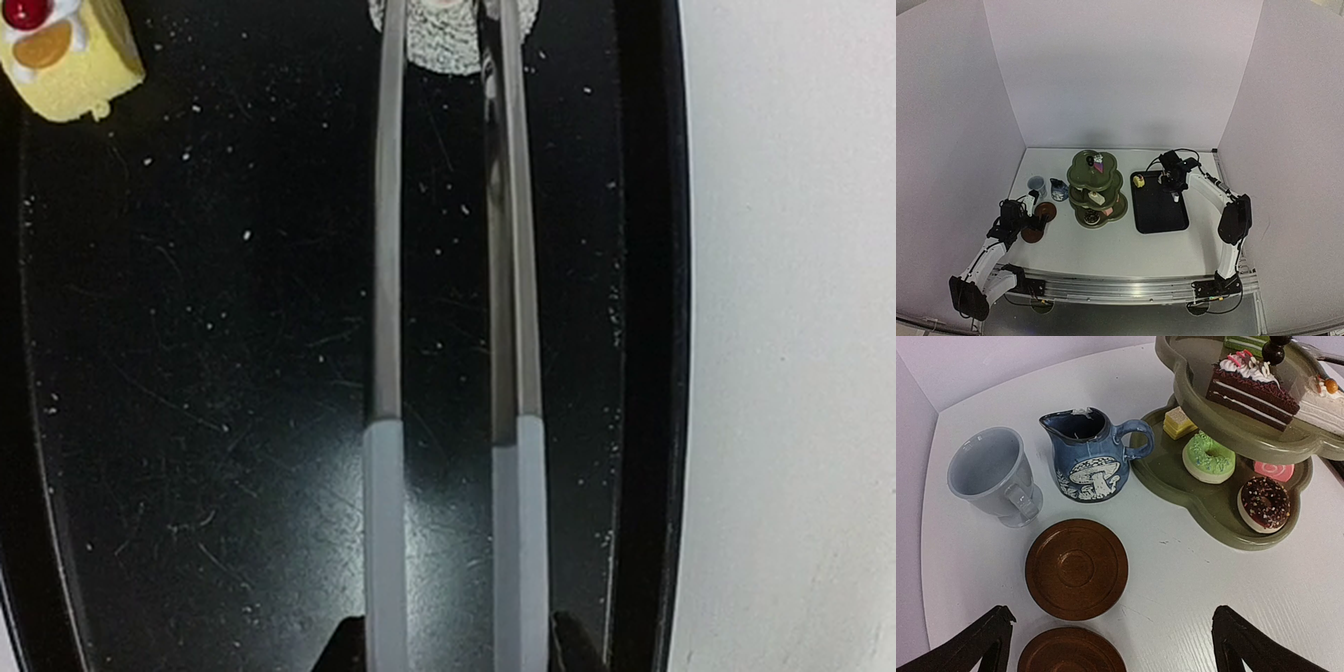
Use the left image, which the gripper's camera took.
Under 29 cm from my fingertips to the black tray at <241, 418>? Yep
